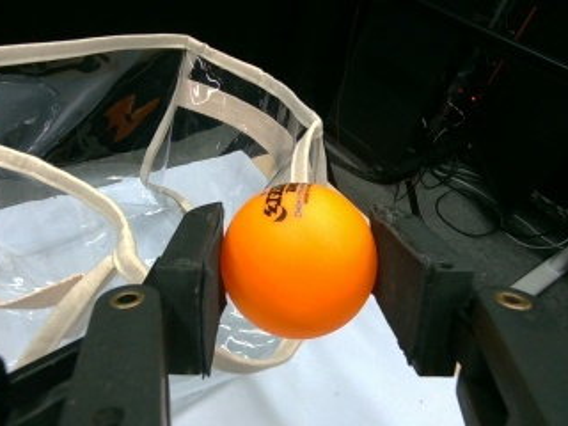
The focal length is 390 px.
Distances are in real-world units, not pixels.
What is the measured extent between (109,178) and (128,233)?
1.014ft

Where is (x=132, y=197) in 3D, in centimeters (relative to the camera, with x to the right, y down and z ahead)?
(-17.2, -1.7, 42.8)

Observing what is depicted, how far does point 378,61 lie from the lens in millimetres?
1436

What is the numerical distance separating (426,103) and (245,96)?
1.312 m

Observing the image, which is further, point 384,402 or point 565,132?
point 565,132

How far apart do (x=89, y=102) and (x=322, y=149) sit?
0.625 feet

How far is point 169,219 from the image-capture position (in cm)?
41.9

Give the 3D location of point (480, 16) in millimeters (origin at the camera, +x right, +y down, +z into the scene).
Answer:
(788, -791, 1584)

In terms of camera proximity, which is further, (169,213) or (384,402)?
(169,213)

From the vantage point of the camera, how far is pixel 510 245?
1.525 metres

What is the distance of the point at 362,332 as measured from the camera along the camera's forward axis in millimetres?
365

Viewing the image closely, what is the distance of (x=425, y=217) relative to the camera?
1550 millimetres

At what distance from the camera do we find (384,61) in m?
1.440

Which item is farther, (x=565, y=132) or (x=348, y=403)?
(x=565, y=132)

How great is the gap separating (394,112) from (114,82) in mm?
1376

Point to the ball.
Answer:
(299, 261)

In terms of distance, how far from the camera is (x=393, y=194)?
5.307 ft

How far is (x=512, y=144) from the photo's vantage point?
60.51 inches

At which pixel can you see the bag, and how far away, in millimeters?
(68, 178), 183 millimeters
